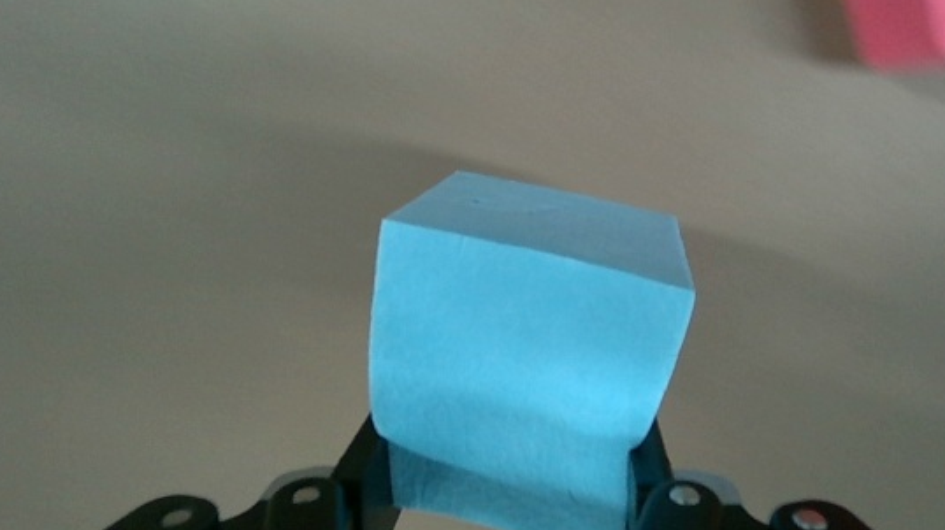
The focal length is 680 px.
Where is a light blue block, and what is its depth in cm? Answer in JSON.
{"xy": [533, 309], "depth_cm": 12.3}
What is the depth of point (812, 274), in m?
0.27
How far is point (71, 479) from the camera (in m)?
0.31
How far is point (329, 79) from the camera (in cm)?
27.1
